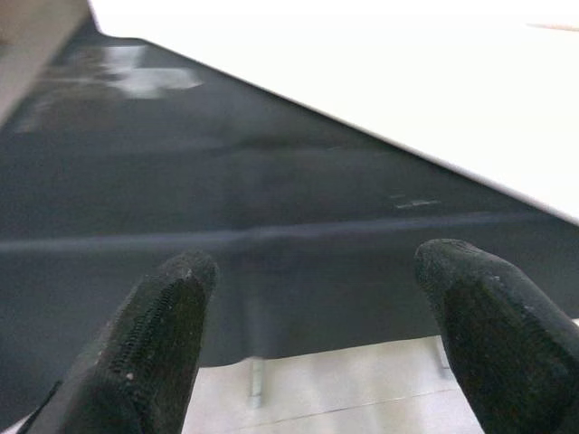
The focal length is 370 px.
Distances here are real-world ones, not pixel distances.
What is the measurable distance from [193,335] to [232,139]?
0.200 m

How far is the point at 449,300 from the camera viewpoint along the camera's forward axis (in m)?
0.083

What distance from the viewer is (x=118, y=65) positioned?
1.079 ft

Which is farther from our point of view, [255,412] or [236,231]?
[255,412]

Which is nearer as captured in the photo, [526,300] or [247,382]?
[526,300]

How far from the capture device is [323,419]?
788 millimetres

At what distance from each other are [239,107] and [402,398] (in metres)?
0.787

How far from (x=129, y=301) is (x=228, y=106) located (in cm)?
24.5

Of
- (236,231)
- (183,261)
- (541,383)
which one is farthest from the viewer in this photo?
(236,231)

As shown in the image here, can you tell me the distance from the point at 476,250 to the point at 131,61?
0.349 m

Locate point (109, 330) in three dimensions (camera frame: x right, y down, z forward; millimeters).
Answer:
(-33, 20, 65)

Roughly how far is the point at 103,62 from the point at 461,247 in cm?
35.5

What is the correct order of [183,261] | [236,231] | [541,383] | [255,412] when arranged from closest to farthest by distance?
[541,383] → [183,261] → [236,231] → [255,412]

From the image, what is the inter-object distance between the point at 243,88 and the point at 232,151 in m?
0.088

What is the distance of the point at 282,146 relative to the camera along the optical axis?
0.259m

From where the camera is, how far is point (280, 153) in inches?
9.98

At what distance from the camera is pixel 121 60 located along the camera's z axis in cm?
33.7

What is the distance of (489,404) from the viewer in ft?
0.227

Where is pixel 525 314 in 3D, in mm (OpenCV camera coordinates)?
(41, 17, 63)

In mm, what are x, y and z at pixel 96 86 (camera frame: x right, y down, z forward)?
(-163, -110, 302)

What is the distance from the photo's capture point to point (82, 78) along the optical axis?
1.018 ft

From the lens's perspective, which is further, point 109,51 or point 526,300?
point 109,51

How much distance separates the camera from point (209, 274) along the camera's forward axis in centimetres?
9.5
